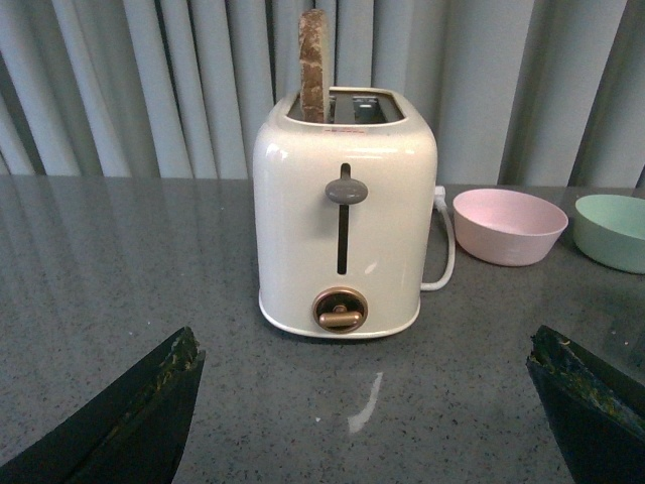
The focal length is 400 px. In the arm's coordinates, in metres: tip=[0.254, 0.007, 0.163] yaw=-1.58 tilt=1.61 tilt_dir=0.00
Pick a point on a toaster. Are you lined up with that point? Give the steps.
Toaster: pixel (344, 187)
Spot straight below the gripper: below the image
Error right in the image ~ 0.004 m
Error up in the image ~ 0.136 m
Image right, in the arm's axes = (cos(yaw), sin(yaw)) = (cos(-1.58), sin(-1.58)) = (-0.009, -1.000)
Image up, in the arm's axes = (-sin(yaw), cos(yaw)) = (1.000, -0.009)
Move = error right * image right + error up * image up = 0.004 * (-0.009, -1.000) + 0.136 * (1.000, -0.009) = (0.136, -0.005) m
Goal = tip + move = (0.254, 0.007) + (0.136, -0.005) = (0.390, 0.002) m
Length of the move = sqrt(0.136**2 + (-0.005)**2) = 0.136 m
Lined up (within 0.02 m)? 0.136 >= 0.02, so no
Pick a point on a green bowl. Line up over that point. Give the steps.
Green bowl: pixel (603, 241)
Spot straight below the gripper: below the image
Error right in the image ~ 0.285 m
Error up in the image ~ 0.289 m
Image right, in the arm's axes = (cos(yaw), sin(yaw)) = (cos(-1.58), sin(-1.58)) = (-0.009, -1.000)
Image up, in the arm's axes = (-sin(yaw), cos(yaw)) = (1.000, -0.009)
Move = error right * image right + error up * image up = 0.285 * (-0.009, -1.000) + 0.289 * (1.000, -0.009) = (0.286, -0.288) m
Goal = tip + move = (0.254, 0.007) + (0.286, -0.288) = (0.540, -0.281) m
Length of the move = sqrt(0.286**2 + (-0.288)**2) = 0.406 m
Lined up already (within 0.02 m)? 0.406 >= 0.02, so no
